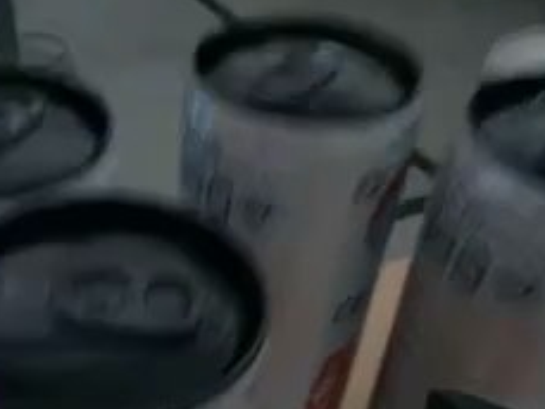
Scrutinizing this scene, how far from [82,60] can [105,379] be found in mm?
2769

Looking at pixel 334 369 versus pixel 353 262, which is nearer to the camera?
pixel 353 262

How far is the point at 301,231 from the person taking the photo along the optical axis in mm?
182

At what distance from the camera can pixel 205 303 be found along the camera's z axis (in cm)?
12.1

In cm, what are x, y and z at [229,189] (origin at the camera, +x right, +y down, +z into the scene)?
(-1.0, -0.3, 18.0)

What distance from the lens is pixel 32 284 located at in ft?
0.392

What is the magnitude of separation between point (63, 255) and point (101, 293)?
11 mm

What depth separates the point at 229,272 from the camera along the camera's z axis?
0.125 metres

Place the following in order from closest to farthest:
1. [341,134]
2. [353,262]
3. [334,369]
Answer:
[341,134]
[353,262]
[334,369]

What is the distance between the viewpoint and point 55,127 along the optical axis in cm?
16.2

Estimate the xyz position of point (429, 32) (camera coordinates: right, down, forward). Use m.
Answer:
(0.568, -0.641, 3.173)

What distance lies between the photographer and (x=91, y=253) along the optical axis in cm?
12.6

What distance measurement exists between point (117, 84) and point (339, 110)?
254.4 cm

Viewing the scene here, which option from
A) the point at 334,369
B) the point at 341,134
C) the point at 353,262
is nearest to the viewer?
the point at 341,134

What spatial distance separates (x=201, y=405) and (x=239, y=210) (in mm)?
80

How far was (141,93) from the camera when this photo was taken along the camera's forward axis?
2584 mm

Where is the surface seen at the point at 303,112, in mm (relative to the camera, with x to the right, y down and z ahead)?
(6, -19, 174)

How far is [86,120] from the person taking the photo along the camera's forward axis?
6.50 inches

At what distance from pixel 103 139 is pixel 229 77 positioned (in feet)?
0.128

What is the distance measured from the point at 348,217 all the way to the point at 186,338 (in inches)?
3.01

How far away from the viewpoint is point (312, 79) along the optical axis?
0.616 ft

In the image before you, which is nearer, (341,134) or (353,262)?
(341,134)
